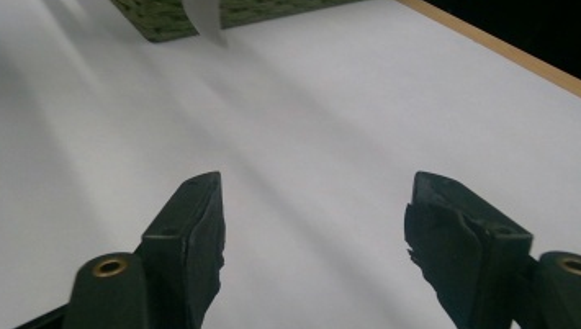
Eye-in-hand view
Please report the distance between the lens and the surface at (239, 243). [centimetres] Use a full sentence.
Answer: The range from the camera to the surface at (239, 243) is 18.8 cm.
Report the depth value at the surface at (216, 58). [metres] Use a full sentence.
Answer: From the viewpoint of this photo, the surface at (216, 58) is 0.312 m away.
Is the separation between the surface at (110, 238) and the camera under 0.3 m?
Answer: Yes.
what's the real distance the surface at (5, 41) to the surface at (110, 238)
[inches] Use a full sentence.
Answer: The distance of the surface at (5, 41) from the surface at (110, 238) is about 8.6 in.
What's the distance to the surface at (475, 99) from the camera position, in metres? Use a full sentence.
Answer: The surface at (475, 99) lies at roughly 0.327 m from the camera.
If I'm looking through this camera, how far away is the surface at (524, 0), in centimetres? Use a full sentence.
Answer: The surface at (524, 0) sits 140.1 cm from the camera.
